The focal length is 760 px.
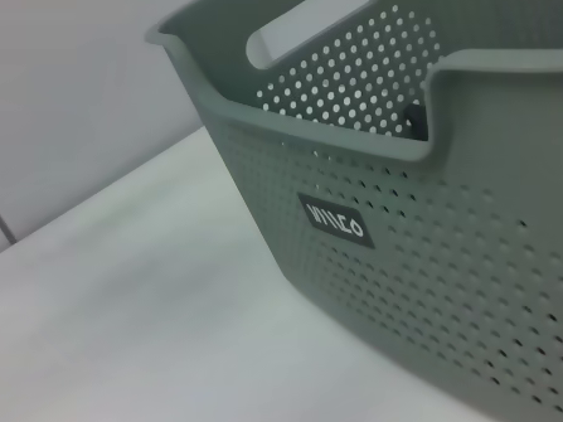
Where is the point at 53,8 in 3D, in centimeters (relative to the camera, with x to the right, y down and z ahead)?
(-24.3, -21.7, 80.8)

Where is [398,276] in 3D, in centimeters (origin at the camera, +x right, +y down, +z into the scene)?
(5.2, 2.9, 34.5)

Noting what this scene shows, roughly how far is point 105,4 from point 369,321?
1.862 ft

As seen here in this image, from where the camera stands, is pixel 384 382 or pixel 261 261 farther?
pixel 261 261

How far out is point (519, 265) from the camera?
268mm

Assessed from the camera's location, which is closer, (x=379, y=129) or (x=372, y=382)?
(x=372, y=382)

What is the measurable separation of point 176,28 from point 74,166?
427 mm

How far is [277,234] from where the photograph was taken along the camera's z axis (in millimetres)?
464

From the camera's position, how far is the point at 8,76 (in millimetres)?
804

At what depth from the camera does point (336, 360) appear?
445 mm

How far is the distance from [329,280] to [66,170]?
519 millimetres

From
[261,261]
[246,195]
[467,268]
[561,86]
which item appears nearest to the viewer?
[561,86]

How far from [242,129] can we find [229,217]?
26.3 cm

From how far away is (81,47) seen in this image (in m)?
0.832

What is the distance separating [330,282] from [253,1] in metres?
0.203

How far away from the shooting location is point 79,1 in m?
0.819

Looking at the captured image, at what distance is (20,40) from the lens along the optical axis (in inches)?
31.52

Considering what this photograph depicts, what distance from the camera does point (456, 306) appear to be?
1.047 ft

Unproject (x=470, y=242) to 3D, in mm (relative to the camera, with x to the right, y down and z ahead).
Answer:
(69, 11, 283)

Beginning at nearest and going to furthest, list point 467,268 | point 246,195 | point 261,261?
point 467,268 < point 246,195 < point 261,261

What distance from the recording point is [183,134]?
0.918 metres

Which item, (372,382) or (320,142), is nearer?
(320,142)

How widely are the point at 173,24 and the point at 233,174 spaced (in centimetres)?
10.2
